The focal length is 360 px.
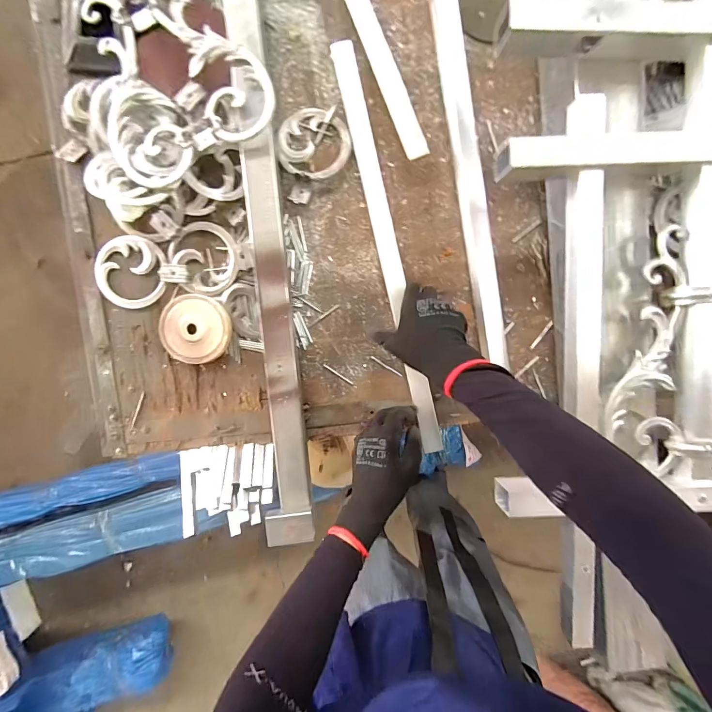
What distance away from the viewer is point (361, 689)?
396mm

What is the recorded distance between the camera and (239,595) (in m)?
1.346

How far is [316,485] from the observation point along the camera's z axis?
28.60 inches

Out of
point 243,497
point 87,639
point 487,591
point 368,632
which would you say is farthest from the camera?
point 87,639

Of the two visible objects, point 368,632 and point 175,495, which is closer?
point 368,632

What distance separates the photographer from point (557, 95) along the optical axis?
18.03 inches

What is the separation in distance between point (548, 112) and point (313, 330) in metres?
0.427

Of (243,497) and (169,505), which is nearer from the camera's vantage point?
(243,497)

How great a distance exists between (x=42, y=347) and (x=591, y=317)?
1.797 m

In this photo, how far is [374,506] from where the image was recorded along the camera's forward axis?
41.5 cm

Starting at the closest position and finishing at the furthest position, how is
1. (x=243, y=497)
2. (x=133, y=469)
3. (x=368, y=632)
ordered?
(x=368, y=632) → (x=243, y=497) → (x=133, y=469)

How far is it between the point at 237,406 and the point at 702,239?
0.608 meters

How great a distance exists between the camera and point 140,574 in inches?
51.40

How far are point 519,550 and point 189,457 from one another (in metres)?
1.140

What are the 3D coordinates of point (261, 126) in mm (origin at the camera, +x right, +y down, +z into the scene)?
(-117, -286, 454)

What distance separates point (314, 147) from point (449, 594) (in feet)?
2.268

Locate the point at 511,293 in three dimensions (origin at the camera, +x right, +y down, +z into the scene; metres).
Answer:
(0.223, -0.090, 0.525)

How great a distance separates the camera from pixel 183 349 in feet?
1.667

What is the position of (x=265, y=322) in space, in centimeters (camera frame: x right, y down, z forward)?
(-11.8, -4.4, 47.9)

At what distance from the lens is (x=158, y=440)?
1.738 feet

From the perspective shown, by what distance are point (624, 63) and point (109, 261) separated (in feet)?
2.362

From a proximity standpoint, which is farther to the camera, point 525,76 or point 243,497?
point 243,497

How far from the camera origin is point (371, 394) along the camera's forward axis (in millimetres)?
535
